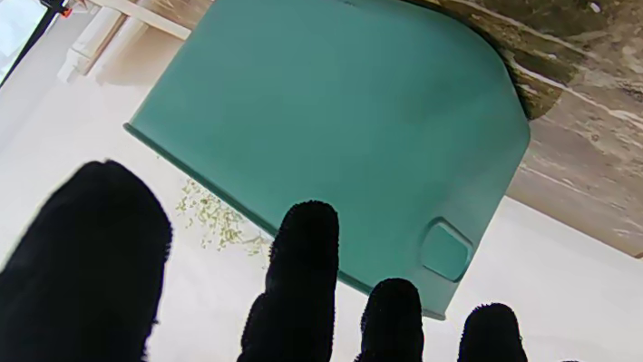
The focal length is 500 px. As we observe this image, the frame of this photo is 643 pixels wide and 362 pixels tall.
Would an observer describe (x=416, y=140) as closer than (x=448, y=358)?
Yes

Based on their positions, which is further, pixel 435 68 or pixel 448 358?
pixel 448 358

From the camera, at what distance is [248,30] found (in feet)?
1.05

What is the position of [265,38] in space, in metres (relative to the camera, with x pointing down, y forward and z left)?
(-0.084, 0.309, 0.033)

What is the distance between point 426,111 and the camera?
255 millimetres

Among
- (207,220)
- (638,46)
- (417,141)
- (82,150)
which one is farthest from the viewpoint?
(82,150)

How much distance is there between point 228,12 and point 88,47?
80.1 cm

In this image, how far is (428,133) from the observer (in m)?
0.26

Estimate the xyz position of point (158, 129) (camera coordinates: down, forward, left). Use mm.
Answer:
(-32, 321, 102)

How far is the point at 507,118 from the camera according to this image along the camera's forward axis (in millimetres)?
300

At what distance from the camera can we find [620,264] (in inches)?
21.27

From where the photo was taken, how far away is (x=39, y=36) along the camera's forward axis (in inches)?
44.20

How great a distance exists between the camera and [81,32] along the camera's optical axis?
3.504ft

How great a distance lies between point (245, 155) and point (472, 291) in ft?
1.38

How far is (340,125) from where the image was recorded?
0.26 metres

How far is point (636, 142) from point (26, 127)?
3.531ft

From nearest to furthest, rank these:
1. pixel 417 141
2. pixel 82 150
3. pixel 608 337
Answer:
pixel 417 141 < pixel 608 337 < pixel 82 150

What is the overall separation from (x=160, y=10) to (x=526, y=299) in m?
0.62

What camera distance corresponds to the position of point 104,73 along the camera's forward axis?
3.200 feet

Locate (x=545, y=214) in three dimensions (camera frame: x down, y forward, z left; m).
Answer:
(0.041, 0.580, -0.270)

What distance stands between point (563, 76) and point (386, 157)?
0.345 ft

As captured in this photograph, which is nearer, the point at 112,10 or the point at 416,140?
the point at 416,140

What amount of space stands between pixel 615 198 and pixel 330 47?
0.866 feet
